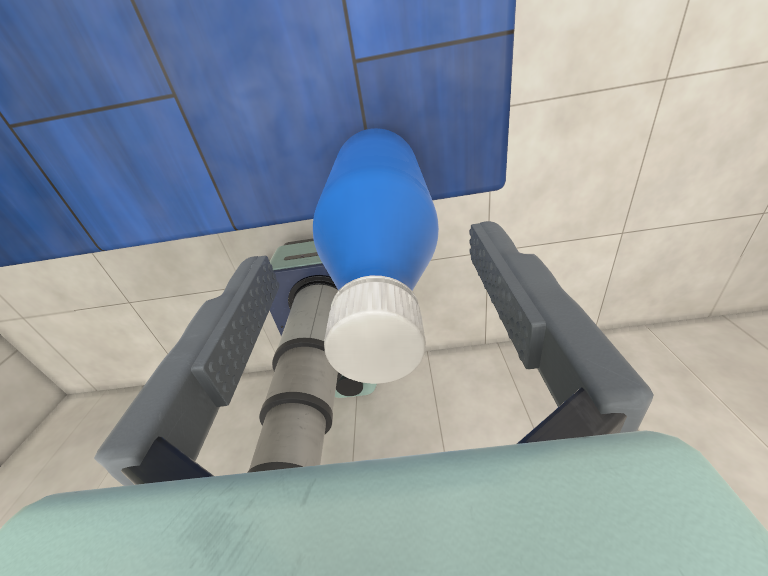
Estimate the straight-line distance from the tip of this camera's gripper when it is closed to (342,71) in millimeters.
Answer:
168

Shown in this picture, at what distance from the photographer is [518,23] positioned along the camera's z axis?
0.796m

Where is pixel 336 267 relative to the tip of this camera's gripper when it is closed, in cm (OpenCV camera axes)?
(-1.4, 0.5, -0.1)

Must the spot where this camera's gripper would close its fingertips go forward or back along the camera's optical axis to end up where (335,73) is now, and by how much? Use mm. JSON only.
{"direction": "forward", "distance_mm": 94}

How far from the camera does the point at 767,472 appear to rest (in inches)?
34.79

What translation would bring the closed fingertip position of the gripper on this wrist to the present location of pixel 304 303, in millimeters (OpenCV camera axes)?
(-198, 53, 709)

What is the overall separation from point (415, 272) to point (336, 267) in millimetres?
32

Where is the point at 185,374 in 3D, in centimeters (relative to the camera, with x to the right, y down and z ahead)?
(-4.9, 2.1, 8.1)

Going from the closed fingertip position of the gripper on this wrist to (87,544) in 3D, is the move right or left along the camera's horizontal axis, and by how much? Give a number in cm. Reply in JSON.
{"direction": "left", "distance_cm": 2.8}

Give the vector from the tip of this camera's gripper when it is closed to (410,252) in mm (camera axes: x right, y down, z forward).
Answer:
(16, -2, -1)

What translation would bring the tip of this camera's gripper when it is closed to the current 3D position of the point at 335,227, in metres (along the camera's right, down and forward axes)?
(-0.015, -0.013, 0.007)

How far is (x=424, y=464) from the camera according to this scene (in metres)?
0.039

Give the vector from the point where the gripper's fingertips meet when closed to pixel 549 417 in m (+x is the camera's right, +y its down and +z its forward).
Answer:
(0.036, 0.036, -0.074)

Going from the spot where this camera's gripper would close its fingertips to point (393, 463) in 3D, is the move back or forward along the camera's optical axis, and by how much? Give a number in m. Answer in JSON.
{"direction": "back", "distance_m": 0.094}

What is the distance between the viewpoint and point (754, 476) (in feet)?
2.890

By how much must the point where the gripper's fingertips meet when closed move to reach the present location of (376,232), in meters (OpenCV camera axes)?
(0.003, -0.009, -0.004)

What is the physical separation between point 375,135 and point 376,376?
0.173 metres

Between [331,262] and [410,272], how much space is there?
0.112 ft

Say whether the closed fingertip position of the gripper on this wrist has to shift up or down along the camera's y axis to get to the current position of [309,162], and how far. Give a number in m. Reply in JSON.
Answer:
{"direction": "up", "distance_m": 0.087}

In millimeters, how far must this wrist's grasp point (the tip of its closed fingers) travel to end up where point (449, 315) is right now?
1218
